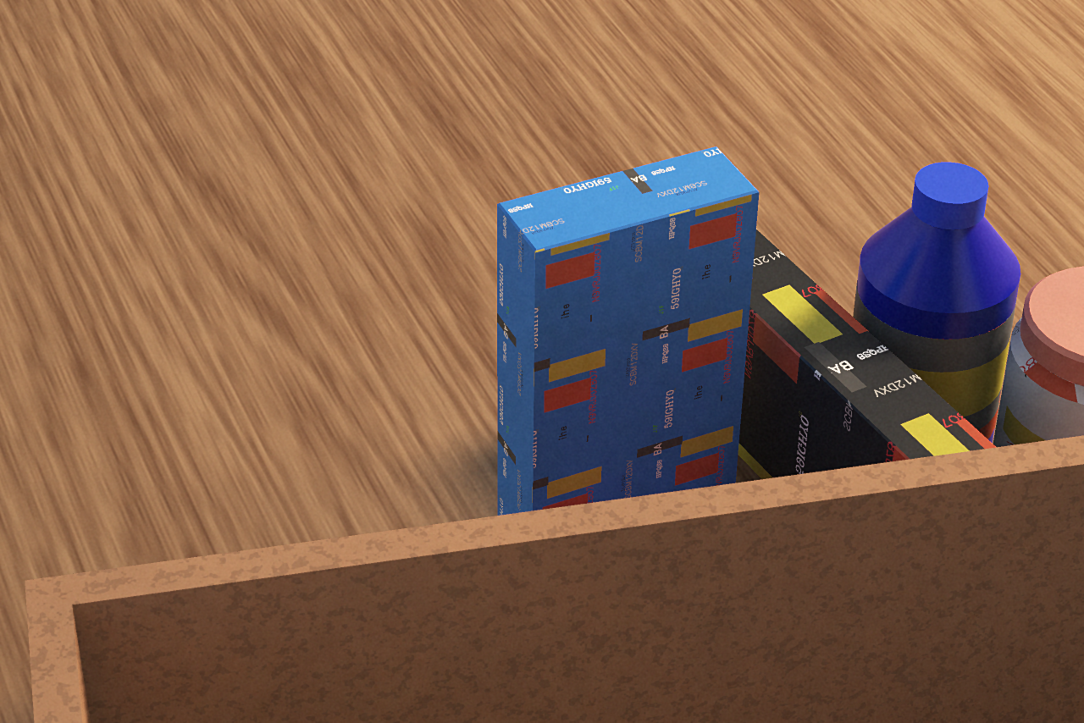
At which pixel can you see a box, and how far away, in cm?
[623,333], 93.5 cm

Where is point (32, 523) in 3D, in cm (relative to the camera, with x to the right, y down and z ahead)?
(-21.7, 6.9, 102.0)

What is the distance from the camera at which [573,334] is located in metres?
0.923

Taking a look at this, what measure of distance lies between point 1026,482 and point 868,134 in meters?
0.489

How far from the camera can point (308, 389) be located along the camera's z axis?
1.092 metres

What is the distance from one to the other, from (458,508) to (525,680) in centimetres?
23.0

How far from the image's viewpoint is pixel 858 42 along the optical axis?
1332 mm

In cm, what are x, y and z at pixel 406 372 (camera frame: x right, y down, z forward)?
(-6.2, 0.5, 110.2)

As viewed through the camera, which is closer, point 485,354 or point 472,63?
point 485,354

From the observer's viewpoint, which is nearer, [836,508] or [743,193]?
[836,508]

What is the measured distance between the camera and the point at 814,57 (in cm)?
131.9

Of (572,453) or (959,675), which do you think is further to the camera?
(572,453)

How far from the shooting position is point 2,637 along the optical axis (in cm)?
96.7

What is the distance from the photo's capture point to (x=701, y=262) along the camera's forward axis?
3.054 feet

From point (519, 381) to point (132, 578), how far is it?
0.234 meters

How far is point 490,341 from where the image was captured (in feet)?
3.677

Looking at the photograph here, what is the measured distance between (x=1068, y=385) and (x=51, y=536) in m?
0.427

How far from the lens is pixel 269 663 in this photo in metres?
0.776
